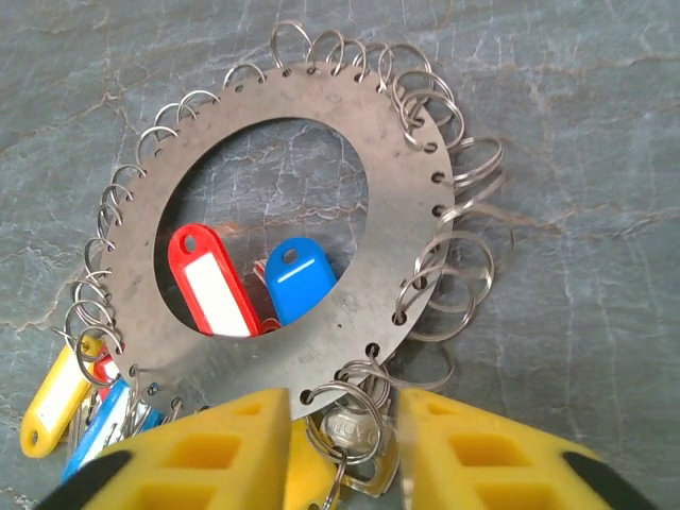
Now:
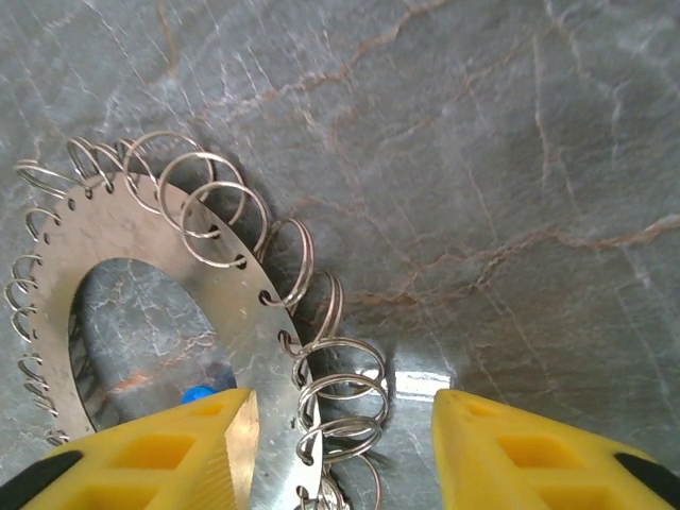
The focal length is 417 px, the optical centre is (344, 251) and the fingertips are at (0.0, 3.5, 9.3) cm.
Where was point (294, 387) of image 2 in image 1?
[416, 259]
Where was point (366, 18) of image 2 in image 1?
[611, 50]
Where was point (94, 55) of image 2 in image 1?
[375, 3]
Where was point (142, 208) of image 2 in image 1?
[358, 92]
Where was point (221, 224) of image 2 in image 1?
[429, 120]
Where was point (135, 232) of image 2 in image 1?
[338, 105]
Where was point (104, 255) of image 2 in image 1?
[291, 113]
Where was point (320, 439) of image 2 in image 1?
[424, 302]
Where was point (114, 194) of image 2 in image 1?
[335, 77]
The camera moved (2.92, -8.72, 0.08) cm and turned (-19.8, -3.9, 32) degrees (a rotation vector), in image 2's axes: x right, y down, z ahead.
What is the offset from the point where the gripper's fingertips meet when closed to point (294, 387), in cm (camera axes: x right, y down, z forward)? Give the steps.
In image 1: (416, 259)
Lens distortion: small
With the camera's turn undone = (416, 259) rotated by (19.8, 3.9, -32) degrees = (401, 64)
Parallax in y = 64 - 387 = -323 px
Pixels from centre = 64 - 251 = -187 px
Depth = (focal length · move down - pixels from centre · move ahead) / parallax = (417 · (-8.72) - (-187) · 0.08) / (-323) = (-3636.24 - (-14.96)) / (-323) = -3621.28 / (-323) = 11.2 cm
Right of the camera = (x - centre x) · depth / focal length = (294 - 344) · 11.2 / 417 = -1.3 cm
Down from the camera = (y - centre y) · depth / focal length = (387 - 251) · 11.2 / 417 = 3.7 cm
Offset = (right, down, depth) - fingertips = (-1.3, 3.7, 11.2) - (0.0, 3.5, 9.3) = (-1.3, 0.2, 1.9) cm
Would closing now pinch that exact spot? no
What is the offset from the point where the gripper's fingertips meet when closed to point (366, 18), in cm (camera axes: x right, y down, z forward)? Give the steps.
In image 1: (611, 50)
Lens distortion: small
With the camera's turn undone = (611, 50) rotated by (19.8, 3.9, -32) degrees = (499, -377)
Parallax in y = -377 - 18 = -395 px
Pixels from centre = -377 - 251 = -628 px
Depth = (focal length · move down - pixels from centre · move ahead) / parallax = (417 · (-8.72) - (-628) · 0.08) / (-395) = (-3636.24 - (-50.24)) / (-395) = -3586 / (-395) = 9.1 cm
Right of the camera = (x - centre x) · depth / focal length = (366 - 344) · 9.1 / 417 = 0.5 cm
Down from the camera = (y - centre y) · depth / focal length = (18 - 251) · 9.1 / 417 = -5.1 cm
Offset = (right, down, depth) - fingertips = (0.5, -5.1, 9.1) - (0.0, 3.5, 9.3) = (0.5, -8.6, -0.2) cm
Would closing now pinch that exact spot? no
